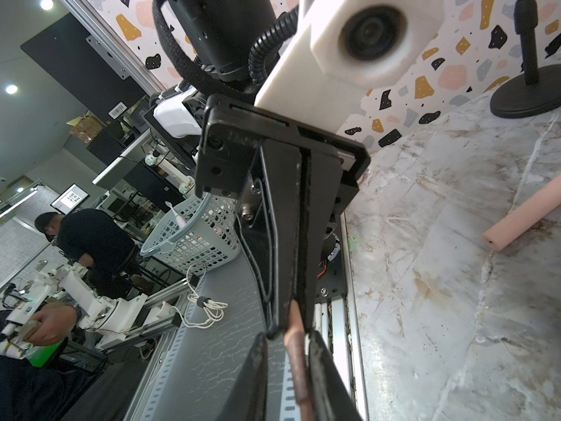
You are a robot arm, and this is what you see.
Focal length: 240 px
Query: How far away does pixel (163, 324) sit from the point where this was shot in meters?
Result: 0.663
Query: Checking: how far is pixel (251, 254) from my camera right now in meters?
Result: 0.128
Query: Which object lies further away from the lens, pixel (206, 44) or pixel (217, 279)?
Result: pixel (217, 279)
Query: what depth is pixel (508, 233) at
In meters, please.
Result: 0.274
